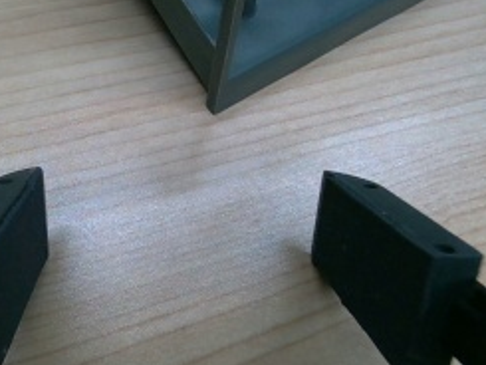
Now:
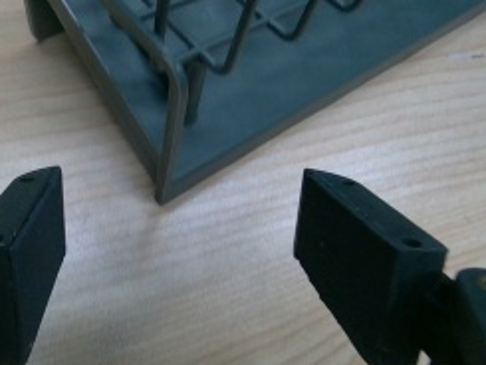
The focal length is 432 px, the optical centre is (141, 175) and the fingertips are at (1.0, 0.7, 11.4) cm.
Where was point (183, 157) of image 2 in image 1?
[240, 55]
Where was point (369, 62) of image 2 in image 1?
out of view
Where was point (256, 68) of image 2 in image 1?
out of view
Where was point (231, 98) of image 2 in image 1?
out of view
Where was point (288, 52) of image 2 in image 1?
out of view
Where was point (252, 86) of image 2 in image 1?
out of view
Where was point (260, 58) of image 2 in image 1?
out of view
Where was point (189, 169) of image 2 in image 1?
[248, 68]
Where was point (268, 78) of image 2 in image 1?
out of view
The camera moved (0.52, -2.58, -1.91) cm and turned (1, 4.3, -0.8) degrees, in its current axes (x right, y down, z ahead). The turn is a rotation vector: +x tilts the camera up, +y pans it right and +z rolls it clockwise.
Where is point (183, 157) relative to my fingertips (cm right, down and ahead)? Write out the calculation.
In image 1: (240, 55)
Lens distortion: small
Without the rotation = (240, 55) rotated by (-1, -4.3, 0.8) degrees = (208, 66)
Parallax in y = 66 - 157 = -91 px
Pixels from centre = 66 - 175 = -109 px
Depth = (focal length * move down - pixels from centre * move ahead) / parallax = (432 * (-2.58) - (-109) * (-1.91)) / (-91) = (-1114.56 - 208.19) / (-91) = -1322.75 / (-91) = 14.5 cm
Right of the camera = (x - centre x) * depth / focal length = (183 - 141) * 14.5 / 432 = 1.4 cm
Down from the camera = (y - centre y) * depth / focal length = (157 - 175) * 14.5 / 432 = -0.6 cm
From the fingertips = (right, down, depth) - fingertips = (1.4, -0.6, 14.5) - (1.0, 0.7, 11.4) = (0.4, -1.3, 3.1) cm
Would the fingertips close on that exact spot? no
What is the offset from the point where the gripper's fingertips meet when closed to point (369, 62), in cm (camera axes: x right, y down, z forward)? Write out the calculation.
In image 1: out of view, so can't triangulate
Estimated depth ~ 17.1 cm
Right of the camera = (x - centre x) * depth / focal length = (369 - 141) * 17.1 / 432 = 9.0 cm
Down from the camera = (y - centre y) * depth / focal length = (62 - 175) * 17.1 / 432 = -4.5 cm
From the fingertips = (right, down, depth) - fingertips = (9.0, -4.5, 17.1) - (1.0, 0.7, 11.4) = (8.0, -5.2, 5.7) cm
Would the fingertips close on that exact spot? no
